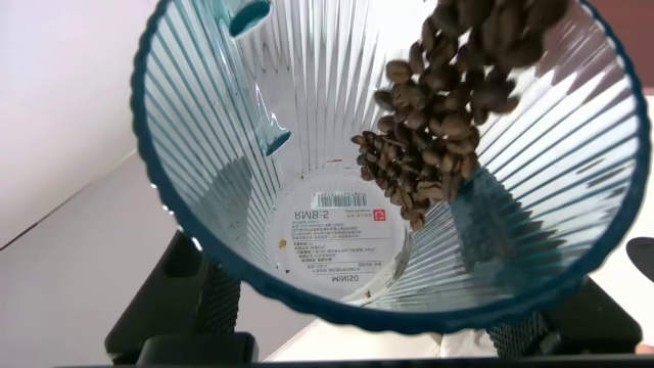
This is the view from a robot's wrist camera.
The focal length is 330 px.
The spot at <38, 273> appears at a camera distance of 0.491 meters.
The spot at <76, 20> lies at roughly 0.394 meters from the camera.
The spot at <87, 92> appears at a camera distance of 0.458 meters.
The spot at <100, 101> has a depth from the camera of 0.480 meters.
Measured from the camera, the spot at <74, 77> is 0.431 meters away.
